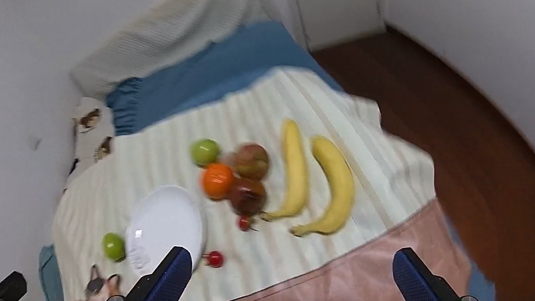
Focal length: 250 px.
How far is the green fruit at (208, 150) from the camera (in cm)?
45.2
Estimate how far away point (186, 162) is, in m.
0.449
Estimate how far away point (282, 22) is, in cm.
152.4
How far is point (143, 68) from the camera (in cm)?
128.3
